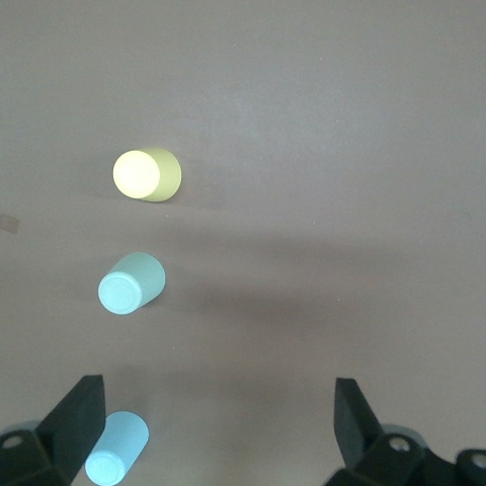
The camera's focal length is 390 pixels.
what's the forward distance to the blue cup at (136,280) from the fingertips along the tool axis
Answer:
Approximately 32.9 cm
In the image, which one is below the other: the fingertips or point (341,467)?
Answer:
Point (341,467)
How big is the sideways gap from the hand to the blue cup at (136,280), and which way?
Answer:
12.9 cm to the left
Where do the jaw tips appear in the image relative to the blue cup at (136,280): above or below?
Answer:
Below
